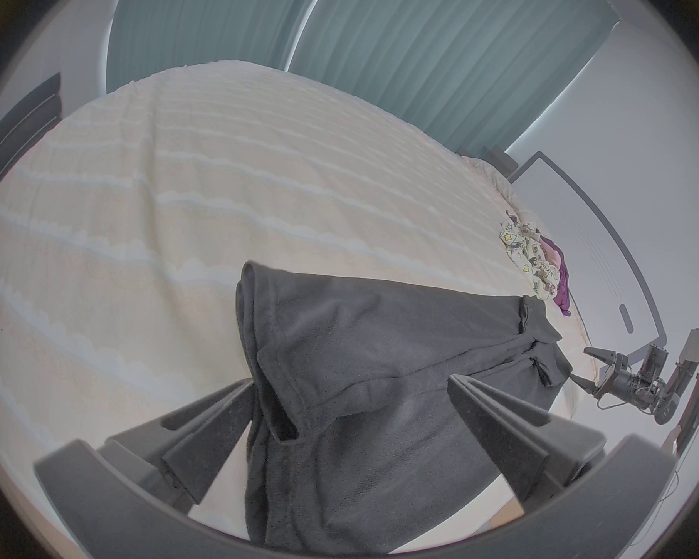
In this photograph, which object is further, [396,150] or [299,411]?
[396,150]

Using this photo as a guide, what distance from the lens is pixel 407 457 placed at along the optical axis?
0.357 ft

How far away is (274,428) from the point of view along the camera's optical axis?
91mm

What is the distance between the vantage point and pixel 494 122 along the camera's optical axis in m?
1.141

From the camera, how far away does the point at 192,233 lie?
0.457ft

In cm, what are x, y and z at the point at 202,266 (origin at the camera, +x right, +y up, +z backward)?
(-11.1, 1.0, -13.1)

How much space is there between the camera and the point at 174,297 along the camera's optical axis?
111 millimetres

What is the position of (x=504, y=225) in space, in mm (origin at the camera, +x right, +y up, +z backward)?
(564, 199, -596)

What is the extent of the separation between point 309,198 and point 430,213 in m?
0.237

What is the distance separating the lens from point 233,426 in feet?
0.205

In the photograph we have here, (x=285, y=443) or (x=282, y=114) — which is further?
(x=282, y=114)

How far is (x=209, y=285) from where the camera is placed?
0.417 feet

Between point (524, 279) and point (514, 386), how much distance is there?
0.404 meters

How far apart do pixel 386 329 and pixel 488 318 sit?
0.183 m

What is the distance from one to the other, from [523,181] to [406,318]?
1.768 m

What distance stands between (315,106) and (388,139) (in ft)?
0.766

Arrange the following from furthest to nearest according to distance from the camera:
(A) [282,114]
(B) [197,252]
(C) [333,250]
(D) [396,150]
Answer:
(D) [396,150]
(A) [282,114]
(C) [333,250]
(B) [197,252]

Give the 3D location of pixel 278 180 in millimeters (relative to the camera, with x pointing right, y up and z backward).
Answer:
(-85, 119, -218)

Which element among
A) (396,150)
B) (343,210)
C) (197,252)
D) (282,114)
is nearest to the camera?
(197,252)

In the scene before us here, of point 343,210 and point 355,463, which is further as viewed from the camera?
point 343,210

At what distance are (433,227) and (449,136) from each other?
5.264ft

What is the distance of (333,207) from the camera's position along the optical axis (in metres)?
0.233

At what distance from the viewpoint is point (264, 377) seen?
103 mm
